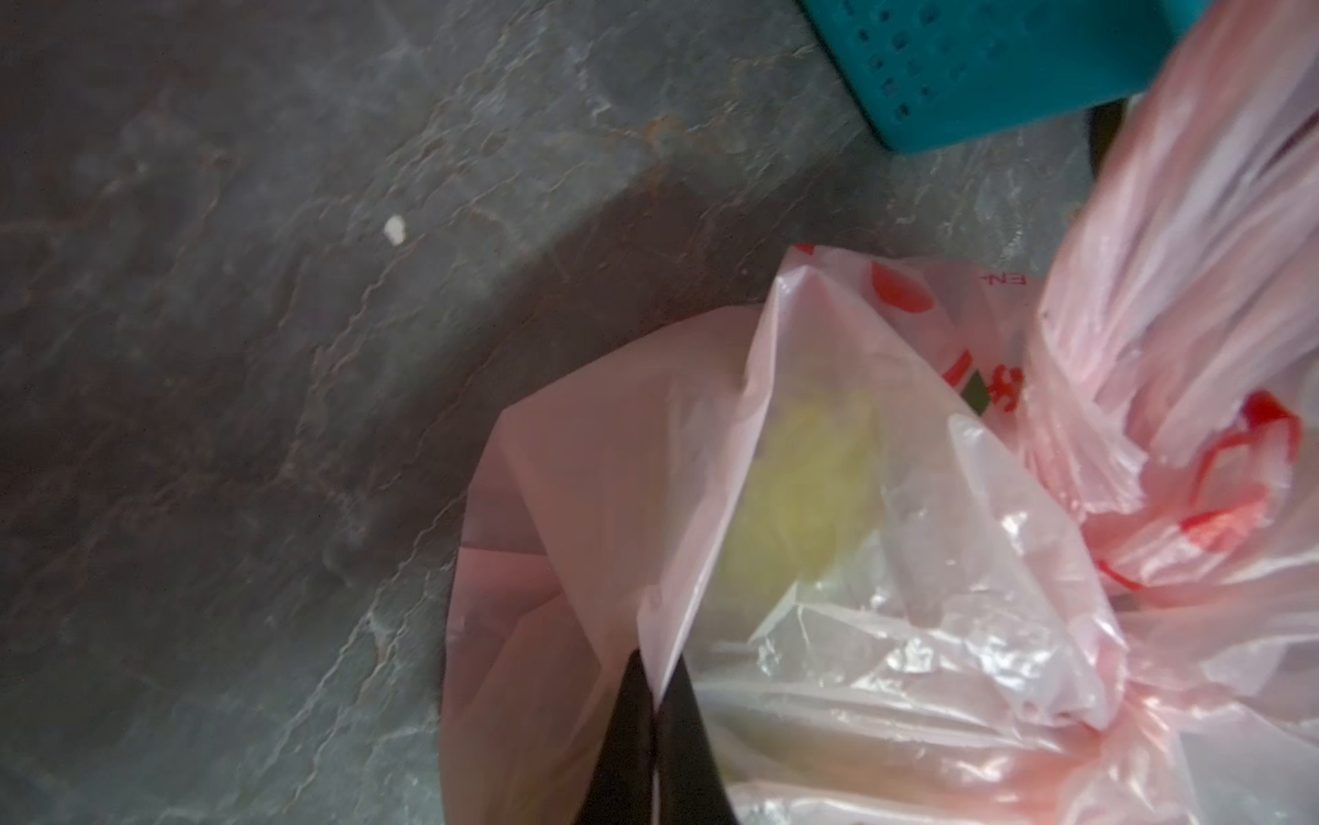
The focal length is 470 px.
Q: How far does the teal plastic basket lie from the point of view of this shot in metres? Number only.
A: 0.17
